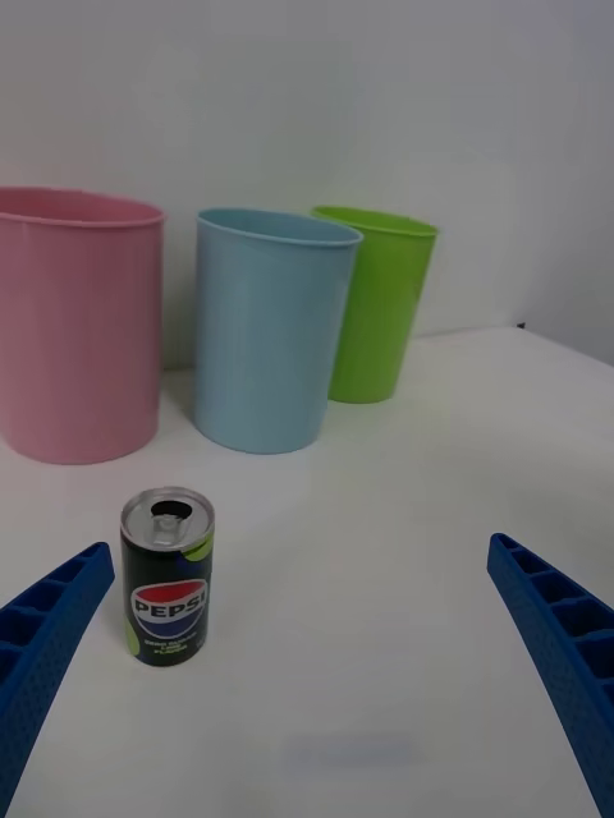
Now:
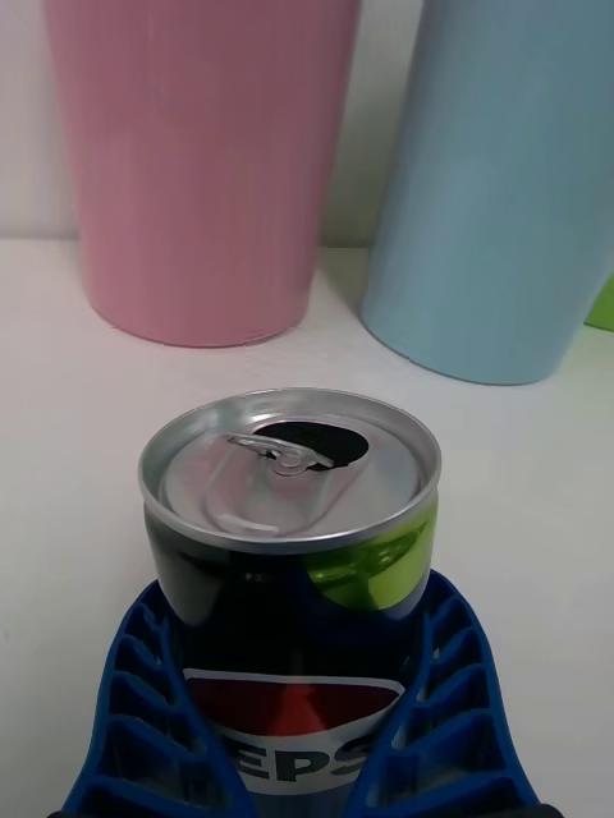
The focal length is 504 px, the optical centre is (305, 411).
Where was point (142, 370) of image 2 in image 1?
[58, 484]
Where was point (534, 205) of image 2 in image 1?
[269, 359]
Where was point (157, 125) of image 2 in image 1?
[55, 349]
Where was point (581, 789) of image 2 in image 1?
[303, 623]
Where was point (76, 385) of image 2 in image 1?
[17, 501]
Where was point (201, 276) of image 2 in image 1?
[88, 421]
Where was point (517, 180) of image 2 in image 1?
[257, 348]
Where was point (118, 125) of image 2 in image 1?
[31, 351]
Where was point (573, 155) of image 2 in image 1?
[280, 335]
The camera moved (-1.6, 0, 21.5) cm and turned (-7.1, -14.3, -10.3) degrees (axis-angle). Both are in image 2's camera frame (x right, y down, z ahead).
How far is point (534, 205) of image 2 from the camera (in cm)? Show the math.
In image 1: (269, 359)
Lens distortion: small
Corrected for the turn = (269, 359) rotated by (7.1, 14.3, 10.3) degrees = (412, 299)
Parallax in x = 412 − 534 = -122 px
Pixels from centre = 412 − 305 = 107 px
Depth = (focal length × move right − pixels from centre × move ahead) ÷ parallax = (504 × (-1.6) − 107 × 21.5) ÷ (-122) = (-806.4 − 2300.5) ÷ (-122) = -3106.9 ÷ (-122) = 25.5 cm
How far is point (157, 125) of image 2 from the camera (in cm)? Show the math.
In image 1: (55, 349)
Lens distortion: small
Corrected for the turn = (55, 349) rotated by (7.1, 14.3, 10.3) degrees = (211, 261)
Parallax in y = 261 − 125 = 136 px
Pixels from centre = 261 − 411 = -150 px
Depth = (focal length × move down − pixels from centre × move ahead) ÷ parallax = (504 × 0 − (-150) × 21.5) ÷ 136 = (0 − (-3225)) ÷ 136 = 3225 ÷ 136 = 23.7 cm
